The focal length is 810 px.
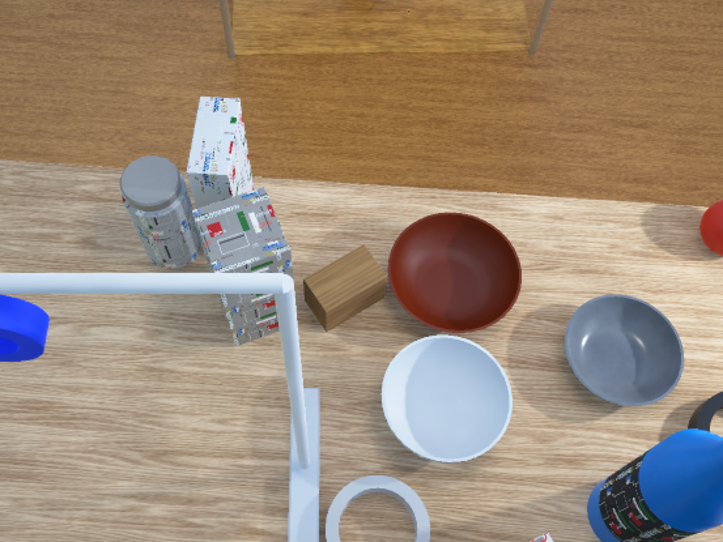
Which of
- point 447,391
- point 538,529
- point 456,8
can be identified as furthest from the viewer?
point 456,8

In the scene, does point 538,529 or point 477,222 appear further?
point 477,222

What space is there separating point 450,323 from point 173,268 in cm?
31.7

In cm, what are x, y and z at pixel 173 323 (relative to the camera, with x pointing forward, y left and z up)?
(88.6, 20.8, -5.8)

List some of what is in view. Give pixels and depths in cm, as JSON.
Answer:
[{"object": "jar", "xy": [161, 210], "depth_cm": 80.1}, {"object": "bottle", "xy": [677, 489], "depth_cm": 62.7}, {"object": "block", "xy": [344, 287], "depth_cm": 84.9}, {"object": "bowl", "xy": [454, 272], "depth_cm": 92.2}]

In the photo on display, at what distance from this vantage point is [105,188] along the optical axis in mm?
957

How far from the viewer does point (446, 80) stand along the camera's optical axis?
211.1cm

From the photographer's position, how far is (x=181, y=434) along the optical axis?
2.732 feet

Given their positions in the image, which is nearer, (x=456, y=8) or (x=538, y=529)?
(x=538, y=529)

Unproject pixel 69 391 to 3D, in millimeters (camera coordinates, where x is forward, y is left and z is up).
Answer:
(848, 308, -127)

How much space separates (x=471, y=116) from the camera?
2062 millimetres

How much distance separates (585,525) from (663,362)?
0.646 feet

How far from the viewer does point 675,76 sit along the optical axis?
2144 millimetres

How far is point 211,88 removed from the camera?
2.072m

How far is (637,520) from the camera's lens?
0.703 meters

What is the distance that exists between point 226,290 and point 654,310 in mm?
602

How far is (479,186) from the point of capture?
1972 mm

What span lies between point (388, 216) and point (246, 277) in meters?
0.548
